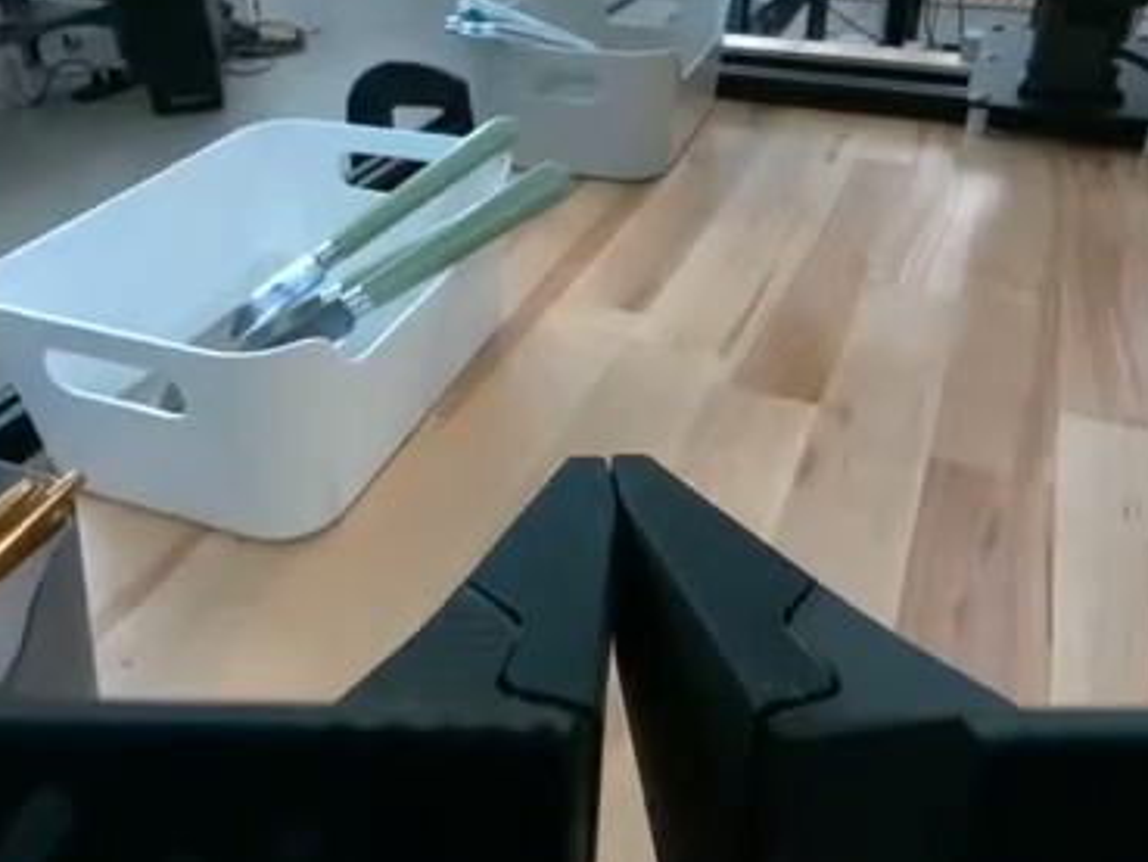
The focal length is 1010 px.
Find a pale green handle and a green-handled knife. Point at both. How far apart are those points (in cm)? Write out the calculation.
Pale green handle: pixel (490, 144), depth ≈ 43.7 cm
Green-handled knife: pixel (322, 315), depth ≈ 39.8 cm
Offset across the image ≈ 9.9 cm
Depth offset = 43.7 − 39.8 = 3.9 cm
Distance = √(offset across the image² + depth offset²) = √(9.9² + 3.9²) = 10.6 cm
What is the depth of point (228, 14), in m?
4.11
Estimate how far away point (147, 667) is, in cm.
30.1
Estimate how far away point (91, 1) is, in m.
3.99
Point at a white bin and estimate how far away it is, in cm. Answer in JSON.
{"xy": [247, 459], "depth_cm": 32.3}
